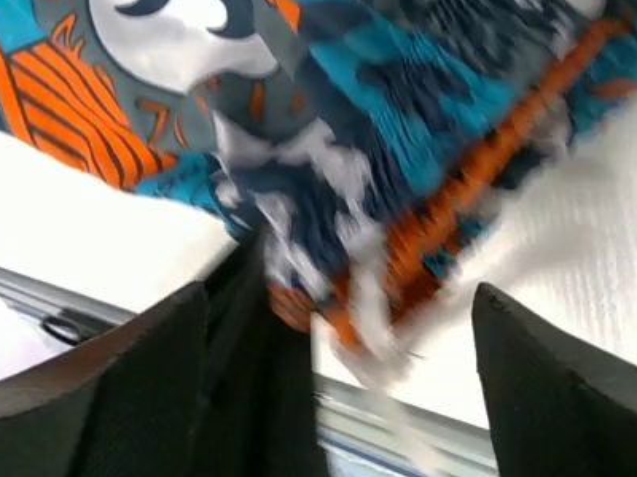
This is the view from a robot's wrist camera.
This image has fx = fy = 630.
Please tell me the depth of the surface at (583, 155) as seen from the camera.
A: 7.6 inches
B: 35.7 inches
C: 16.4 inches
A
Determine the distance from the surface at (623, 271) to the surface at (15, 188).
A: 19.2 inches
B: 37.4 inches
A
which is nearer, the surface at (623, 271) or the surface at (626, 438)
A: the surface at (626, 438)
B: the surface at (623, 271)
A
